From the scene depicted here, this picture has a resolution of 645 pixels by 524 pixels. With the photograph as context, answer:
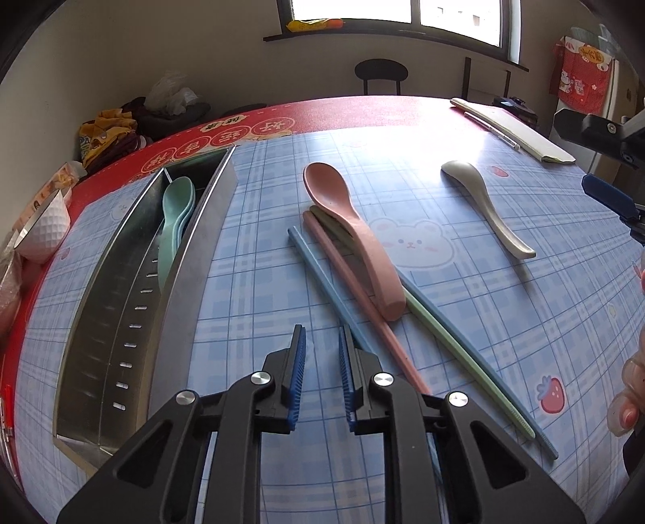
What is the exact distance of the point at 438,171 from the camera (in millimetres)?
227

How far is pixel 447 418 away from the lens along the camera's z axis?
0.06 metres

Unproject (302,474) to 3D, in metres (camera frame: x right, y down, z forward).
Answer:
(-0.008, 0.098, 0.088)

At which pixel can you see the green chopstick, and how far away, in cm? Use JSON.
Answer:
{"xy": [457, 348], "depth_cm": 11.4}

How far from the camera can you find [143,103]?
2.253 feet

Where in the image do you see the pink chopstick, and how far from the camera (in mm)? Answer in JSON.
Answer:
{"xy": [363, 298], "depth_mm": 139}

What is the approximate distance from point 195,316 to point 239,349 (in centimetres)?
3.9

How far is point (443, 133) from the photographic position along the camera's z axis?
293 millimetres

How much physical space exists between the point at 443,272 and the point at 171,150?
466mm

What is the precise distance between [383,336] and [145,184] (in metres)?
0.37

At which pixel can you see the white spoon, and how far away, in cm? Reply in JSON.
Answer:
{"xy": [488, 210], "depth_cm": 17.6}

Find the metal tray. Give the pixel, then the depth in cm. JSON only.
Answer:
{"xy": [120, 306], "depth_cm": 15.2}

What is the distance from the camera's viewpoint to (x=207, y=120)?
0.96 metres

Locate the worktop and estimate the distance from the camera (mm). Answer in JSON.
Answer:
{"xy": [503, 322], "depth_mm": 123}

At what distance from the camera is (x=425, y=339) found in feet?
0.41

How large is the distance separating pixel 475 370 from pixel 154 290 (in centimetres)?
22.5

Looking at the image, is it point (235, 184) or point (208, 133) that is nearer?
point (235, 184)

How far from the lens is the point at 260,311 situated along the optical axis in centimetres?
14.7

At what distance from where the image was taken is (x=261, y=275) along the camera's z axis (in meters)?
0.16

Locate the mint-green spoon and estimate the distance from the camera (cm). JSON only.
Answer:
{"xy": [173, 217], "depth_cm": 18.6}

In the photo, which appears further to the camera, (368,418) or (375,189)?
(375,189)

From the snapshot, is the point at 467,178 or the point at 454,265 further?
the point at 467,178

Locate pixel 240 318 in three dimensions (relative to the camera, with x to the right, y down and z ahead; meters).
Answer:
(-0.049, 0.031, 0.145)
